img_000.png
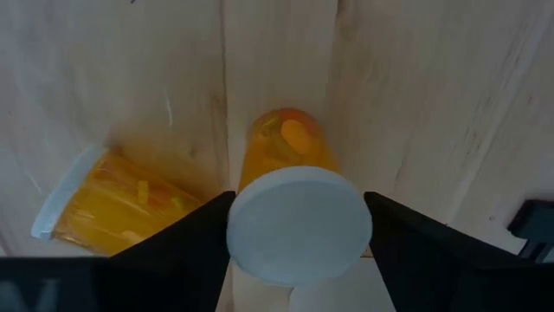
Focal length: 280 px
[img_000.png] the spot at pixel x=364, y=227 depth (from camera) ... 0.08m
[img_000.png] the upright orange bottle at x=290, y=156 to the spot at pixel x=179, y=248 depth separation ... 0.05m
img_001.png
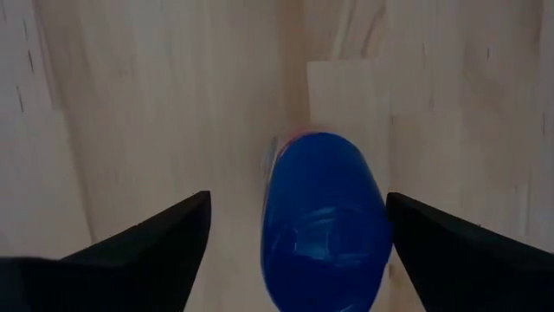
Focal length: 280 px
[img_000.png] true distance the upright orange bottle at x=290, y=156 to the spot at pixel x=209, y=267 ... 0.05m
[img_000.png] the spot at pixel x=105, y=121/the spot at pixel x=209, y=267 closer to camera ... The spot at pixel x=209, y=267
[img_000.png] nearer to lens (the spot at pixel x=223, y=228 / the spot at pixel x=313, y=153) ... The spot at pixel x=223, y=228
